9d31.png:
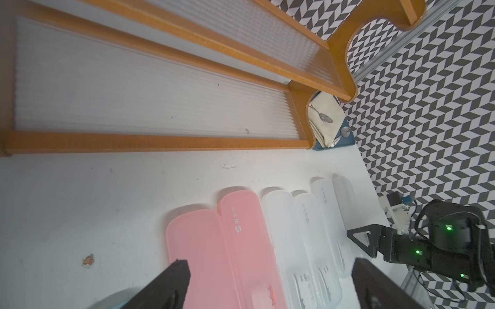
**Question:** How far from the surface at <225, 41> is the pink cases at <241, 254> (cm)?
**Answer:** 27.5 centimetres

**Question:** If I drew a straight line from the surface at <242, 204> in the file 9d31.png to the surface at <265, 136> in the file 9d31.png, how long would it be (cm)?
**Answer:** 16.6 centimetres

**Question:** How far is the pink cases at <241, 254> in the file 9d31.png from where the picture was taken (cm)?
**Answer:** 27.9 centimetres

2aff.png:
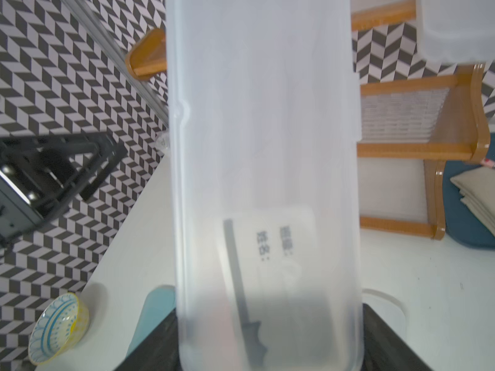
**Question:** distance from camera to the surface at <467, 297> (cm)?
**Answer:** 28.5 centimetres

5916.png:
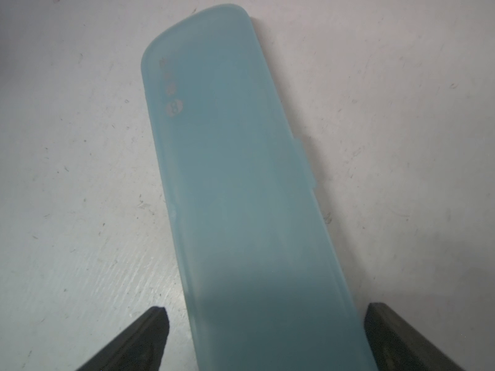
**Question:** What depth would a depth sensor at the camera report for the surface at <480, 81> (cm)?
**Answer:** 10.7 centimetres

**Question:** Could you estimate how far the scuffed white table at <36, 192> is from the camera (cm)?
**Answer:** 15.1 centimetres

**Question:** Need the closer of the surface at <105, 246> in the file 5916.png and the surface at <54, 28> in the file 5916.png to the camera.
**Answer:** The surface at <105, 246> in the file 5916.png

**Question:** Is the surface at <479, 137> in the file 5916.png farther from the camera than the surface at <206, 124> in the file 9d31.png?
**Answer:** No

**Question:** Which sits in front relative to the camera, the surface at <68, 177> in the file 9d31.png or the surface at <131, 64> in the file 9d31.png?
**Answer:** The surface at <68, 177> in the file 9d31.png

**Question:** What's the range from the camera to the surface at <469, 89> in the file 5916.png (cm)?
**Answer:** 10.8 centimetres

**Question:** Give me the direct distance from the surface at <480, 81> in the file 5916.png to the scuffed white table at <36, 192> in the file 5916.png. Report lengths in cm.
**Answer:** 28.1 centimetres

